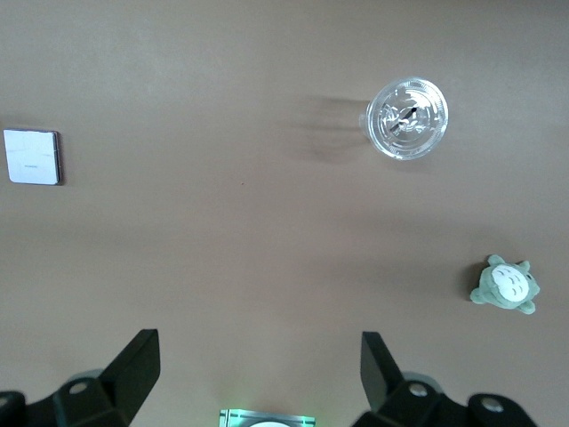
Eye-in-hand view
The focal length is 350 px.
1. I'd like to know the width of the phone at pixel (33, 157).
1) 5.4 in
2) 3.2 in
2
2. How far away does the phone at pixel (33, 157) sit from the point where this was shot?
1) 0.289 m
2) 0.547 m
2
